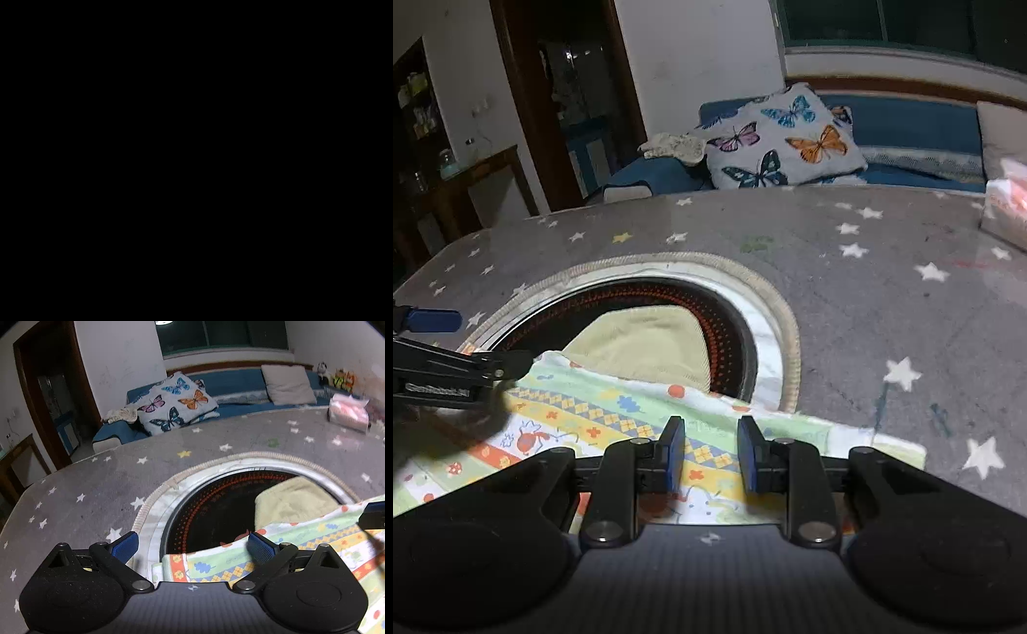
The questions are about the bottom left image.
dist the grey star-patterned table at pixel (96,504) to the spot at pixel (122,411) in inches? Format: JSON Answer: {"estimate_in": 51.6}
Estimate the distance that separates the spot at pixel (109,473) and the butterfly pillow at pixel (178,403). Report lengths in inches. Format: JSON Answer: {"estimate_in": 44.7}
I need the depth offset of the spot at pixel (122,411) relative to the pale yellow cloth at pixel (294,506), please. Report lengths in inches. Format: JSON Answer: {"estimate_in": 43.8}
